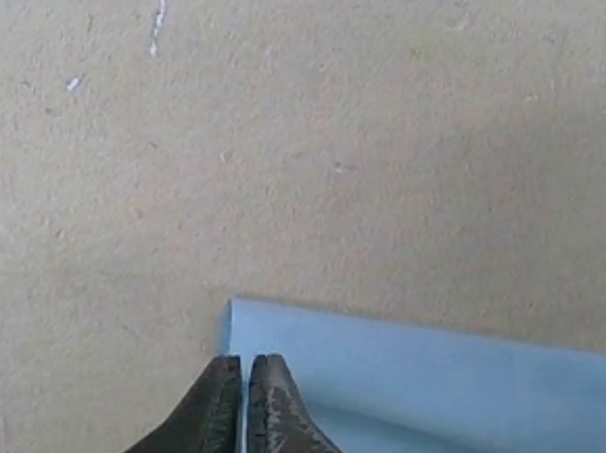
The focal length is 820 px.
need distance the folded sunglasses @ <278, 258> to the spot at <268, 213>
I can't see the folded sunglasses here.
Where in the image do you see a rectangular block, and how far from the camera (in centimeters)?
This photo doesn't show any rectangular block.
